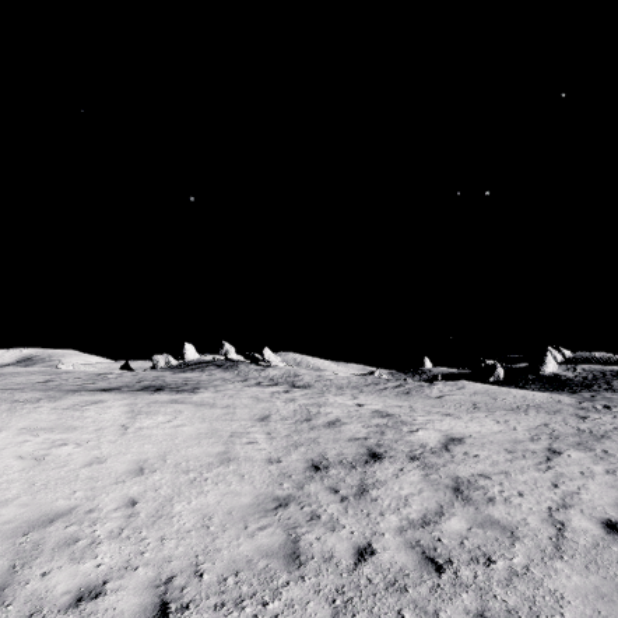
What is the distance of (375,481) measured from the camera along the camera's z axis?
9.98 meters

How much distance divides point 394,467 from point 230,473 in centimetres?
428

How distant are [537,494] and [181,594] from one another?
26.8ft

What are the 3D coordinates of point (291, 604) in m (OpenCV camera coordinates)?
(-0.23, 3.84, 5.38)

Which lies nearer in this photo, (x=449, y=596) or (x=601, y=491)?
(x=449, y=596)

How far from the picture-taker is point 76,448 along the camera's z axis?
952cm

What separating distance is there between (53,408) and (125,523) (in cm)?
622

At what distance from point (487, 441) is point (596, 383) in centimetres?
4320

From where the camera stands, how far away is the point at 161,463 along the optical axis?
9.37m

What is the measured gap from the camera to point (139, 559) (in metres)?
5.96

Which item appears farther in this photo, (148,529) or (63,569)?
(148,529)

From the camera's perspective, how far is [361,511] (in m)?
8.35

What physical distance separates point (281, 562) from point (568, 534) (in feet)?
17.6

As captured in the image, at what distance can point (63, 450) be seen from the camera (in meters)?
9.24

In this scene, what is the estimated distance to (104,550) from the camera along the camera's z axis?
605cm

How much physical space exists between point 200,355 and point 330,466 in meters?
62.4

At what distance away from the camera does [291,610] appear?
527 cm

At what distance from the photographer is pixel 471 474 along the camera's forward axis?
11109 mm

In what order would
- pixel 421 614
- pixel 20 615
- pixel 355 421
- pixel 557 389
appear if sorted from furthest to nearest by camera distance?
pixel 557 389 > pixel 355 421 > pixel 421 614 > pixel 20 615

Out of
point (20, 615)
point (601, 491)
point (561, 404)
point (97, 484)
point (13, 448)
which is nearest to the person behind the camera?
point (20, 615)

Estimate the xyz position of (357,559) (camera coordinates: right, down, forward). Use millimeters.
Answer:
(728, 3903, 6606)

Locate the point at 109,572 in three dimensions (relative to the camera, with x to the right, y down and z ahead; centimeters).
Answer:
(-278, 371, 560)

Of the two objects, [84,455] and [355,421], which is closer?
[84,455]
